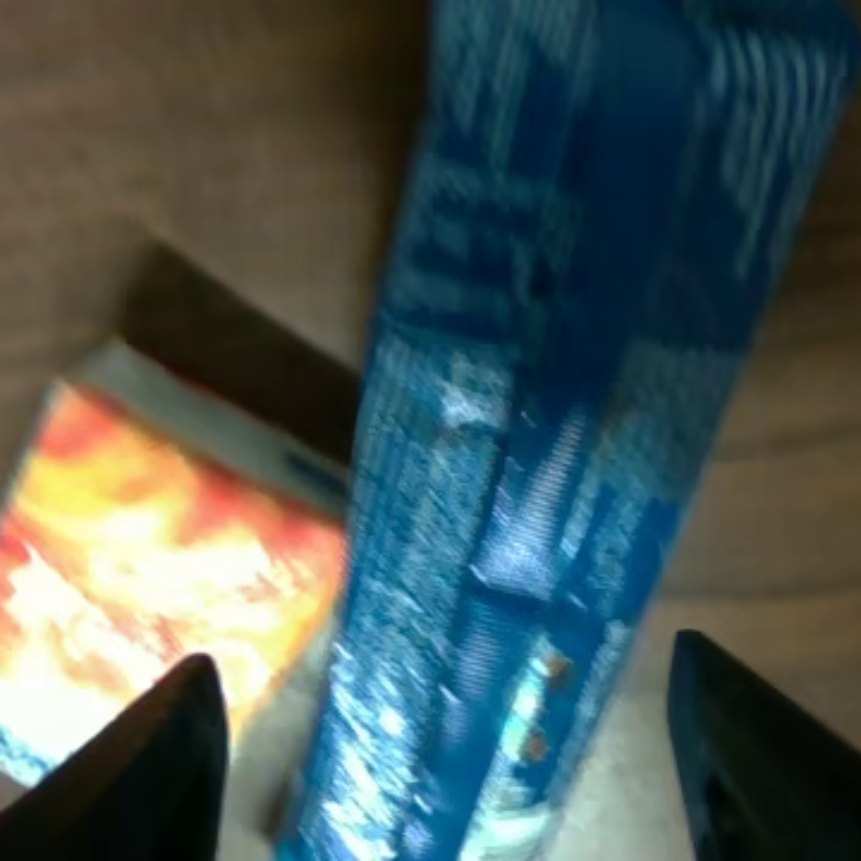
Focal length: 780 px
Input: From the camera's view, which side of the orange packet at [135, 599] should I push, left or right, to slide it toward the blue bar at [603, 359]?
Output: Left
Input: Someone told to hand over the right one of the orange packet at [135, 599] and the blue bar at [603, 359], as seen in this photo, gives the orange packet at [135, 599]. Was that wrong?
Output: Yes
